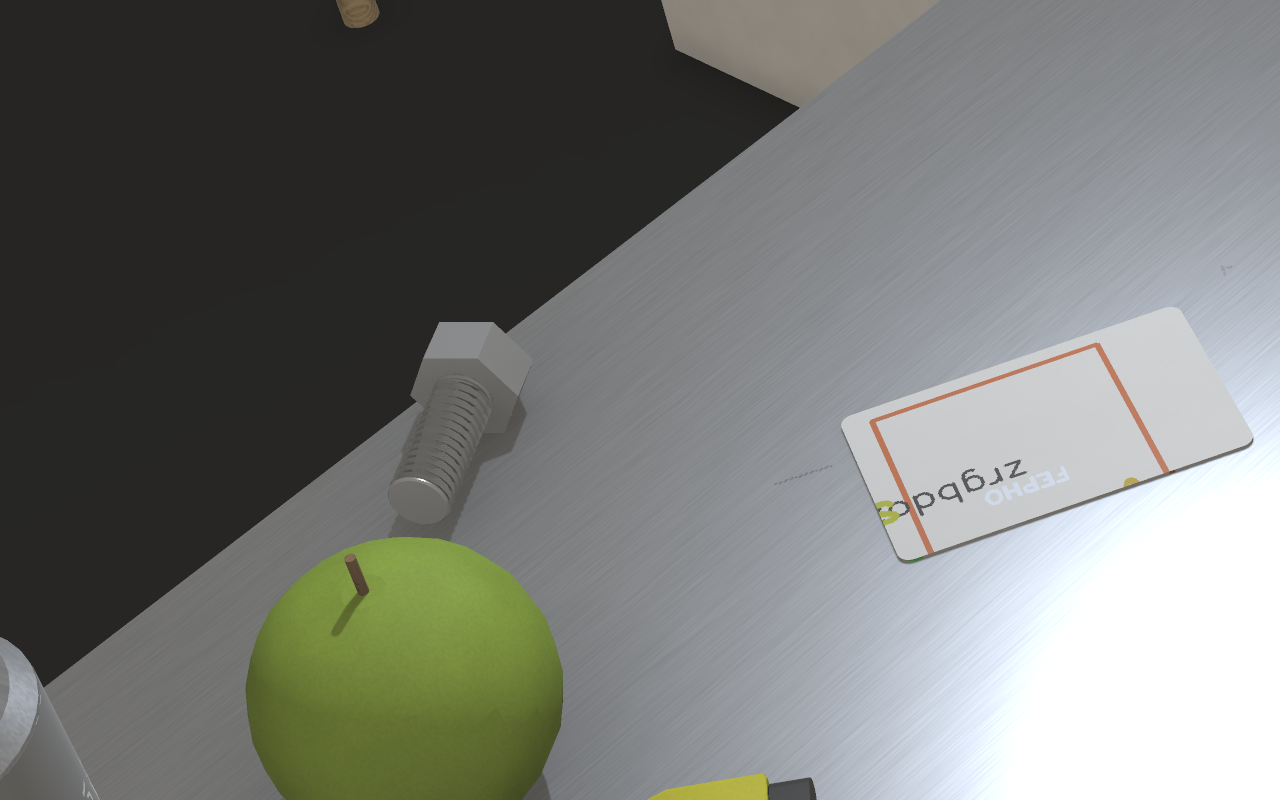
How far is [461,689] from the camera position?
0.735 meters

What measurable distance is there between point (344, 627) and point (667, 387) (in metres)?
0.155

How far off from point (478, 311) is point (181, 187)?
1.010ft

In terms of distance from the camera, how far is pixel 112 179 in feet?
8.485

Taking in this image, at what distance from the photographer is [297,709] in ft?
2.426

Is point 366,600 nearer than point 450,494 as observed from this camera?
Yes

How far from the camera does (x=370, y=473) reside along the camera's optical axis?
87.3 centimetres

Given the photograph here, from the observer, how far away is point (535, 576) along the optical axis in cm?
83.1

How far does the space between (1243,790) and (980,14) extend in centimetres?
29.1

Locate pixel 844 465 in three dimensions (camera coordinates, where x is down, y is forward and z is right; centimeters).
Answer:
(1.5, 83.4, 4.8)

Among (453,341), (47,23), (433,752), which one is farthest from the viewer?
(47,23)

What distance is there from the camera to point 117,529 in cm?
229.0

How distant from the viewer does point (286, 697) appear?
74.2cm

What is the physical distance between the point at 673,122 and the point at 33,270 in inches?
18.54

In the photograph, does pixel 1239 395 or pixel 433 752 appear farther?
pixel 1239 395

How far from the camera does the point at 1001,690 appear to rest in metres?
0.769

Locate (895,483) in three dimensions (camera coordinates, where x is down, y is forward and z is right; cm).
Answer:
(1.9, 82.4, 6.0)

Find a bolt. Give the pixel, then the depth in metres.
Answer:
(456,413), 0.853 metres
